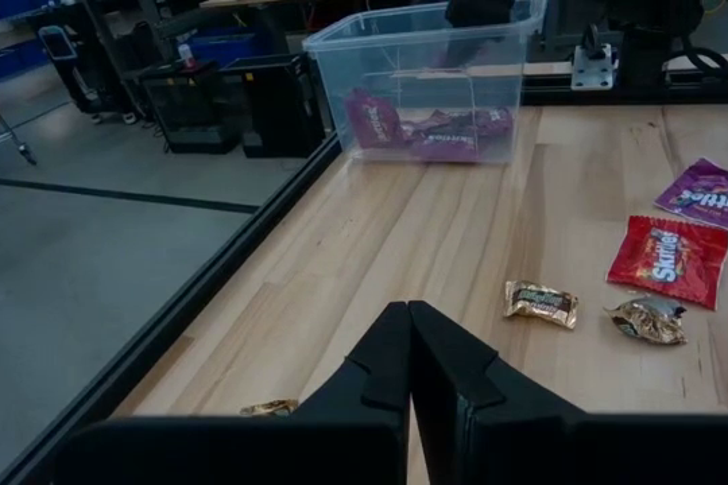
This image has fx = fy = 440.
[request] Side offset from my fingertips to the topmost purple packet located at [705, 197]?
[reply] Right 298 millimeters.
[request] how far to the bin located at [421, 76] from the fingertips
[reply] Roughly 407 millimeters.
[request] Where does the red packet located at [673, 251] sit laterally compared with the fingertips?
[reply] Right 231 millimeters.
[request] What is the forward (approach-axis) distance from the jaw tips to the topmost purple packet located at [705, 197]?
[reply] Roughly 285 millimeters.
